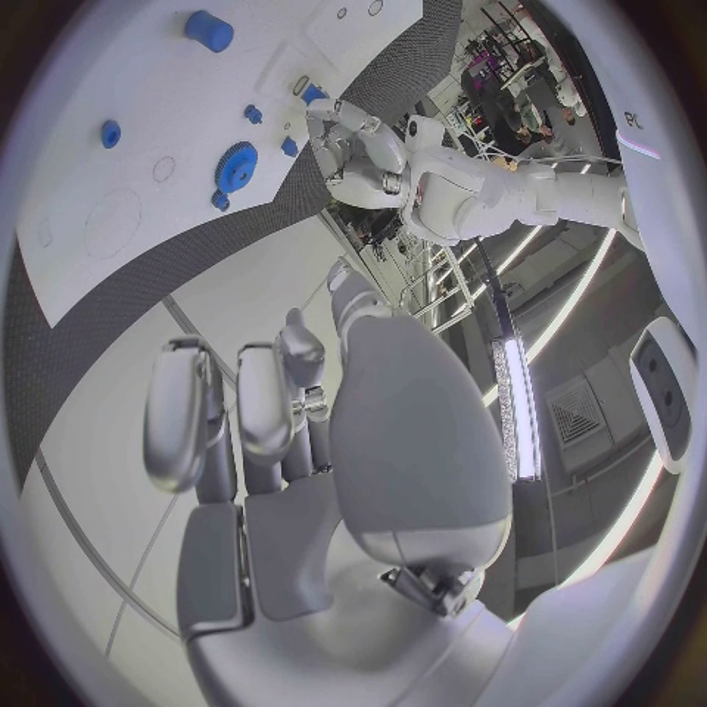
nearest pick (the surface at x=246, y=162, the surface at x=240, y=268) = surface at x=246, y=162
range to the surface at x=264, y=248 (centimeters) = 113.7
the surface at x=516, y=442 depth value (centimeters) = 45.0
